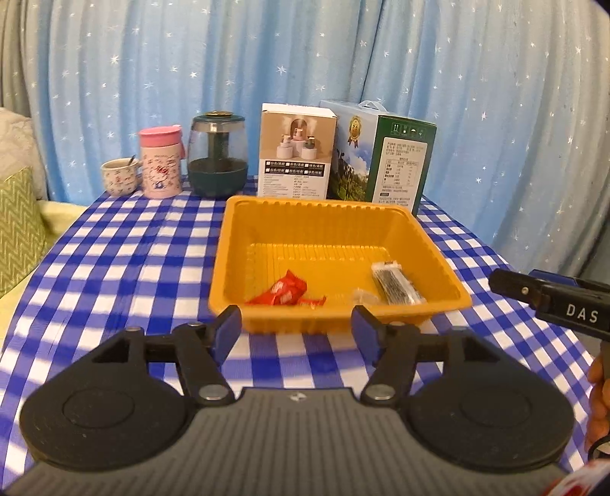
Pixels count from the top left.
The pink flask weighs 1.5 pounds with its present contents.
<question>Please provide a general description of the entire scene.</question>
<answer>A table covered with a blue and white checked cloth holds a yellow tray containing a red packet and a clear packet. Behind the tray stand two boxes, a dark container with a transparent upper part, a pink flask and a patterned cup, in front of light blue curtains with a star pattern. Dark gripper parts are visible in the foreground, and part of a hand appears at the right edge.</answer>
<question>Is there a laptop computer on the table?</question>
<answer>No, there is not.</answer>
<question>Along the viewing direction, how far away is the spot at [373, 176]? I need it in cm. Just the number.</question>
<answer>45.6</answer>
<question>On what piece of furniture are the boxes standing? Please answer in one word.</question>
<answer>Table</answer>
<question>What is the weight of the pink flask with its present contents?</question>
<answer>The pink flask weighs 1.5 pounds with its present contents.</answer>
